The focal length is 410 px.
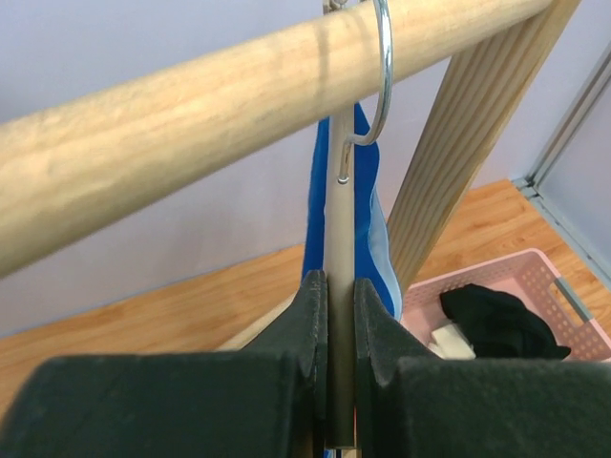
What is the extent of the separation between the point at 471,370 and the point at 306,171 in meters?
0.603

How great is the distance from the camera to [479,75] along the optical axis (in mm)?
225

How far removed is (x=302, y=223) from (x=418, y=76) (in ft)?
1.004

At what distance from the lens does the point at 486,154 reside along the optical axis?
0.257 meters

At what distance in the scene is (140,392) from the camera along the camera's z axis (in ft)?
0.113

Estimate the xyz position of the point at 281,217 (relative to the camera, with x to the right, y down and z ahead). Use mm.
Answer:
(-38, -20, 690)

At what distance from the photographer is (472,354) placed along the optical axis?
59.1cm

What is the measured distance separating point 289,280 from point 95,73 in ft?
1.389

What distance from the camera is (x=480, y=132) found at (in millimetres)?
244

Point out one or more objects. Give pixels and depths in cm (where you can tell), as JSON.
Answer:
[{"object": "wooden rail", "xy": [176, 114], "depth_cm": 9.6}, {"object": "whitish cloth", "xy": [453, 338], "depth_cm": 61.1}, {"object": "hanger", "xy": [340, 219]}]

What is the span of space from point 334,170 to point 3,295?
2.008 feet

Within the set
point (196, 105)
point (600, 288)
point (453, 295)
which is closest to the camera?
point (196, 105)

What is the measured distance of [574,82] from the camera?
2.310ft

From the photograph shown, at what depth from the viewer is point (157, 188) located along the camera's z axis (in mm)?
99

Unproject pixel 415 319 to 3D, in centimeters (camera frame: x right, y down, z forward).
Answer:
(18.4, 15.0, 67.0)

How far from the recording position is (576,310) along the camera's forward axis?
1.986ft

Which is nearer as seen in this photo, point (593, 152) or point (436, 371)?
point (436, 371)

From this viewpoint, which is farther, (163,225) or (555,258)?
(555,258)
